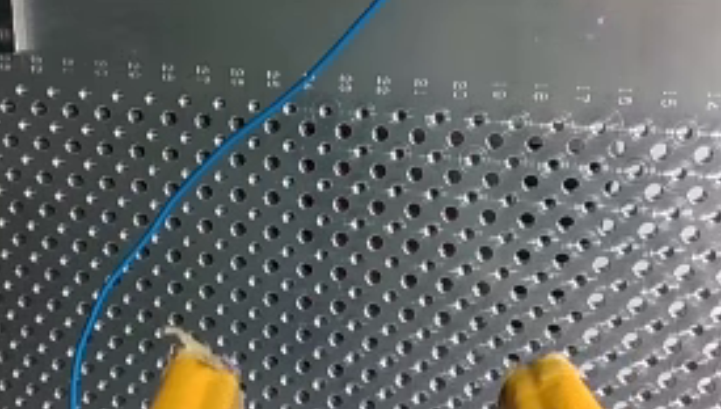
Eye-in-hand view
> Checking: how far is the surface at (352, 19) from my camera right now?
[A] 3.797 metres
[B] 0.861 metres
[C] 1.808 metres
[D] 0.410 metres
[D] 0.410 metres
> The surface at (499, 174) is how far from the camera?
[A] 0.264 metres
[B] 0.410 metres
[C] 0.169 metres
[B] 0.410 metres
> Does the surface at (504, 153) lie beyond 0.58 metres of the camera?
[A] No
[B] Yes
[A] No
